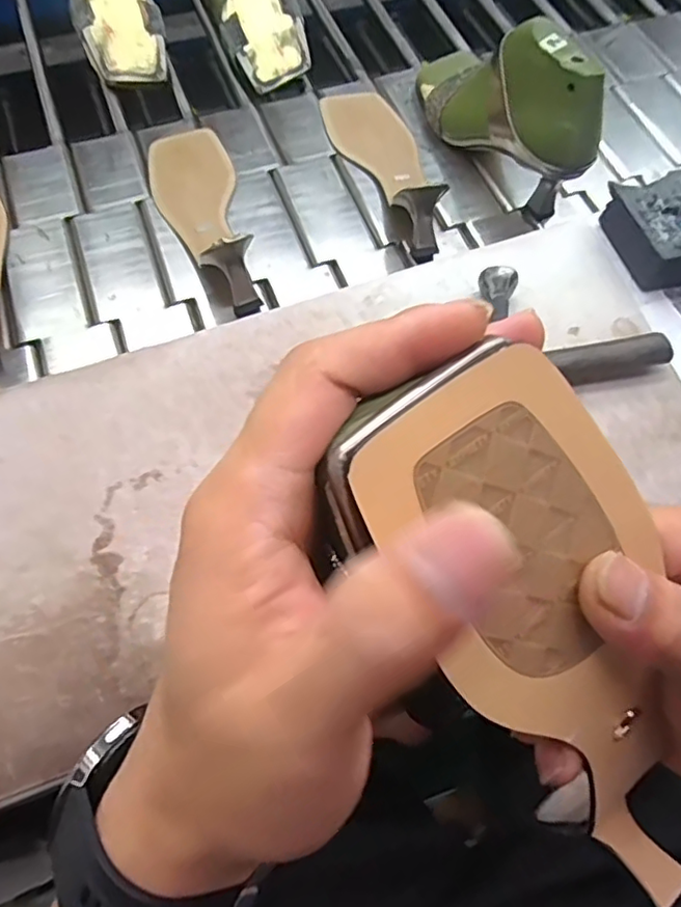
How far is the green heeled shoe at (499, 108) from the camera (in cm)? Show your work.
Opposite edges: (448, 54), (581, 175)
Real size across the line of sight ≈ 16.1 cm
Apparent size = sqrt((581 - 448)^2 + (175 - 54)^2) = 180 px
Focal length ≈ 610 px
Distance = focal length * real size / apparent size = 610 * 16.1 / 180 = 54.6 cm
